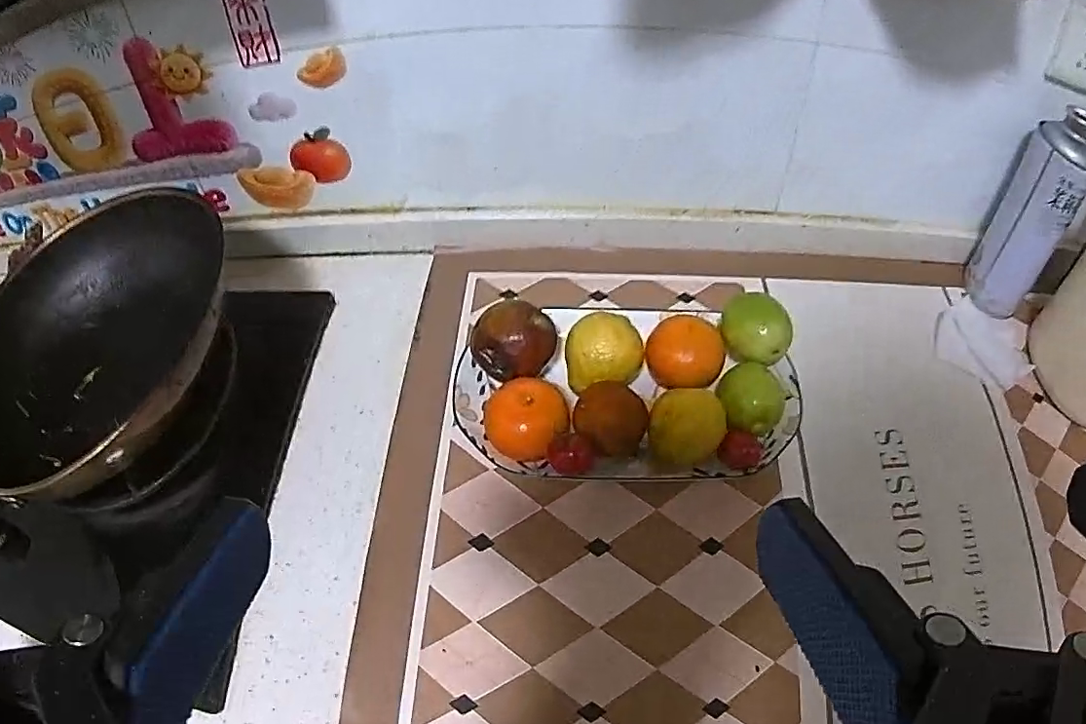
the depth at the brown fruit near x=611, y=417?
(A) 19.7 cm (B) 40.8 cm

(B) 40.8 cm

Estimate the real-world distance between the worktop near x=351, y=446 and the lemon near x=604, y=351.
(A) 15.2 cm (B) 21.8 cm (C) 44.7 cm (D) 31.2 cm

(B) 21.8 cm

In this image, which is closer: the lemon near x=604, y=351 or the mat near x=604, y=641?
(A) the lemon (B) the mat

(B) the mat

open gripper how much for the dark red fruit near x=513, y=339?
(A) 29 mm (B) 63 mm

(B) 63 mm

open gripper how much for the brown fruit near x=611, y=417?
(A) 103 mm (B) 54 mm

(B) 54 mm

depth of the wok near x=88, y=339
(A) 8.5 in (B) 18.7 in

(B) 18.7 in

